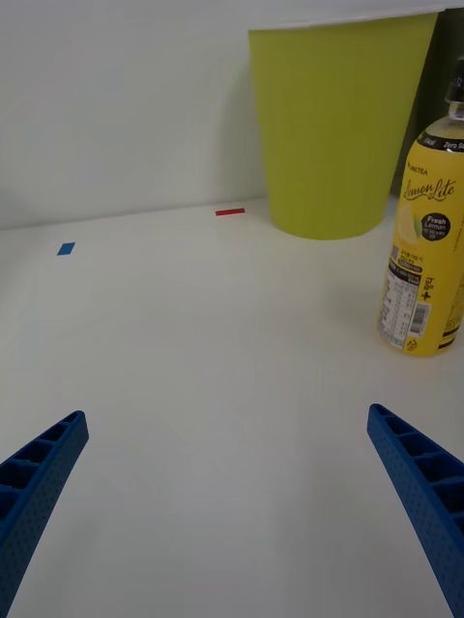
[INFO] estimated depth of the surface at x=210, y=551: 19.9 cm.
[INFO] depth to the surface at x=53, y=178: 57.2 cm.
[INFO] measured depth of the surface at x=83, y=216: 61.0 cm.
[INFO] camera-to-surface at x=245, y=126 distance: 55.6 cm.
